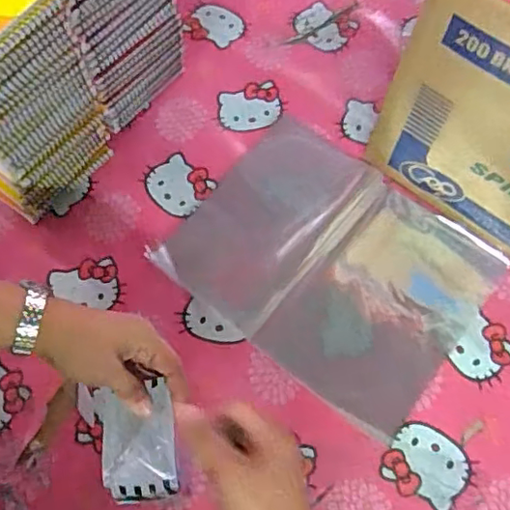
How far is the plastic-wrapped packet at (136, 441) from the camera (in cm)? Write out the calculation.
Edges: (129, 362), (143, 501)
Actual span ~ 11.2 cm
Span in the image = sqrt((143 - 129)**2 + (501 - 362)**2) = 140 px
Focal length ~ 580 px
Depth = focal length * actual span / span in the image = 580 * 11.2 / 140 = 46.4 cm
